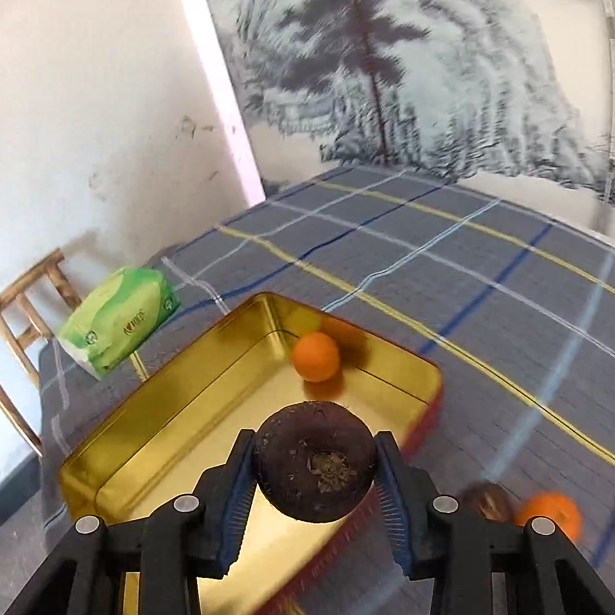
Operator: Give me the range from the camera to the dark round fruit at [313, 450]. Use a full sentence.
Robot: In camera coordinates, the dark round fruit at [313, 450] has a depth of 10.3 cm.
Operator: Could you estimate how far the orange at [317, 353] is from the camera? Use a full sentence.
Robot: From the look of it, the orange at [317, 353] is 25.1 cm from the camera.
Operator: Tell me how wide the orange at [317, 353] is. Use a full sentence.
Robot: Measured across, the orange at [317, 353] comes to 3.6 cm.
Operator: How wide must the gripper open to fit around the dark round fruit at [313, 450]? Use a full sentence.
Robot: A grasp on the dark round fruit at [313, 450] requires a jaw opening of about 3.9 cm.
